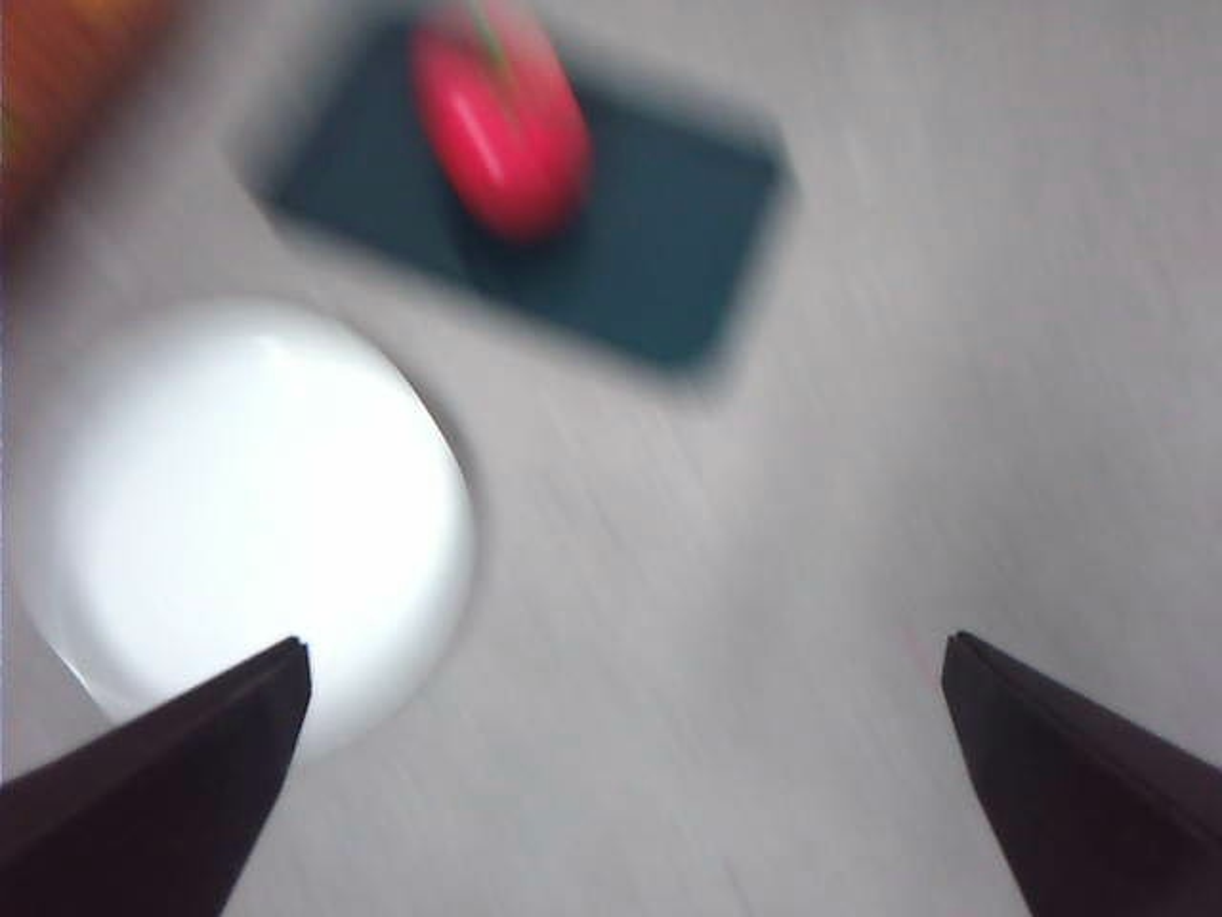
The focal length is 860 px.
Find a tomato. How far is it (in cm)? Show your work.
Location: (506, 119)
Endpoints: (433, 150), (571, 90)
Apparent size = sqrt((571 - 433)^2 + (150 - 90)^2) = 150 px
True size: about 7.5 cm
Depth = focal length * true size / apparent size = 860 * 7.5 / 150 = 43.0 cm
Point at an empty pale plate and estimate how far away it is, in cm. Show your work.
Location: (251, 518)
Endpoints: (115, 336), (367, 728)
Apparent size = sqrt((367 - 115)^2 + (728 - 336)^2) = 466 px
True size: about 23.1 cm
Depth = focal length * true size / apparent size = 860 * 23.1 / 466 = 42.6 cm
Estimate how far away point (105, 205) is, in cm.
44.8
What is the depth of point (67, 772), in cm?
8.5
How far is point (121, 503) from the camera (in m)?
0.397
